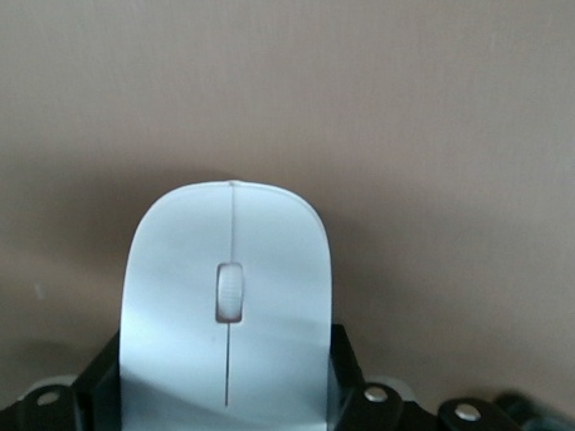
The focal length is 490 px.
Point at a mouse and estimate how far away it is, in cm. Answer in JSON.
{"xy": [227, 313], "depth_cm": 12.6}
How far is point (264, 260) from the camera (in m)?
0.129
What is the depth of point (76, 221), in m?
0.147
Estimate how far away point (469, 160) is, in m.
0.156
